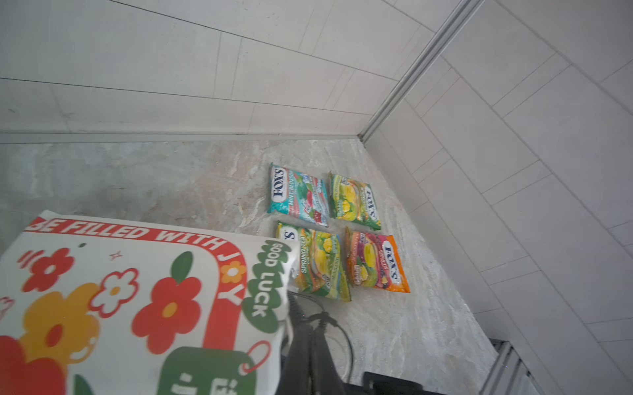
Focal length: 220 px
The distance from the camera to the point at [564, 126] is 47.2 centimetres.
The camera is separated from the point at [536, 34] by 47.8 centimetres.
Looking through the camera, the point at [457, 204] is about 65.2 centimetres away.
Depth comparison of the point at [476, 81] and the point at [142, 185]: the farther is the point at [476, 81].
